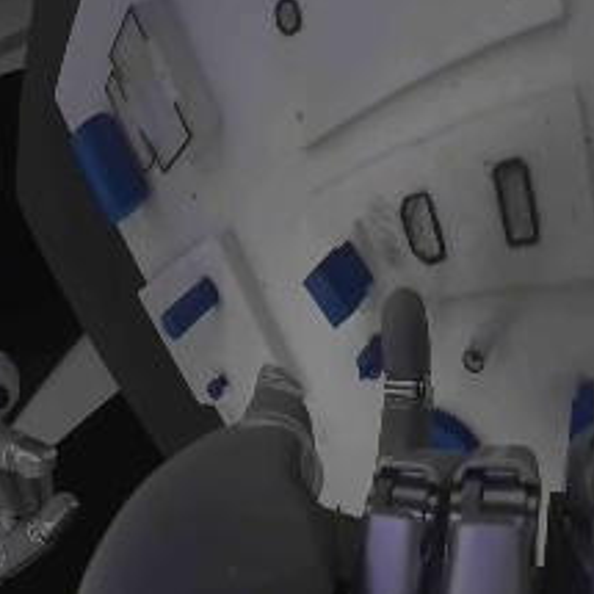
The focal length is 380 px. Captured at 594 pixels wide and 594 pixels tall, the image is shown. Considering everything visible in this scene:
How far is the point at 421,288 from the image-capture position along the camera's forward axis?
0.157 m

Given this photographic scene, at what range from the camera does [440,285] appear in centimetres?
15.0

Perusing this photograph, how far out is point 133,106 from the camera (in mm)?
216

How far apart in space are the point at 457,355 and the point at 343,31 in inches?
4.77

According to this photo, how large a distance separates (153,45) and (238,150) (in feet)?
0.211

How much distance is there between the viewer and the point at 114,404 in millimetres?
1515

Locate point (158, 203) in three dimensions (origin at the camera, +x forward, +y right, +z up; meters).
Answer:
(0.272, -0.101, 0.058)

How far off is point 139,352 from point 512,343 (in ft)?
1.487

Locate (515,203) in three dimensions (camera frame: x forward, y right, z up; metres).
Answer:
(0.116, 0.072, 0.029)

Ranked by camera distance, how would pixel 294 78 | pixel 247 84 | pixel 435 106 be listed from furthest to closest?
pixel 247 84
pixel 294 78
pixel 435 106

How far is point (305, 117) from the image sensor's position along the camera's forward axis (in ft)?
0.517

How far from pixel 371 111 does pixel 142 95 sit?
0.134m

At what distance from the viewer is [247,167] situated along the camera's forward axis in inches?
8.01

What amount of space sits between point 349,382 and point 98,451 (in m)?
1.503

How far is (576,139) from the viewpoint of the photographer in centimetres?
9.4

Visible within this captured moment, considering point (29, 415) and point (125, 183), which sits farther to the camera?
point (29, 415)

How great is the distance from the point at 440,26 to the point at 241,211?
13.8 cm

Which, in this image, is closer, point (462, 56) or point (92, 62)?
point (462, 56)

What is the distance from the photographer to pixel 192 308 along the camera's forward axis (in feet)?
0.772

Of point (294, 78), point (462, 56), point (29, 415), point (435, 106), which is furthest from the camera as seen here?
point (29, 415)

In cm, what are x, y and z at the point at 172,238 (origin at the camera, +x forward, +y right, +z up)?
(28.2, -9.3, 3.7)

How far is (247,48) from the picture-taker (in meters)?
0.167
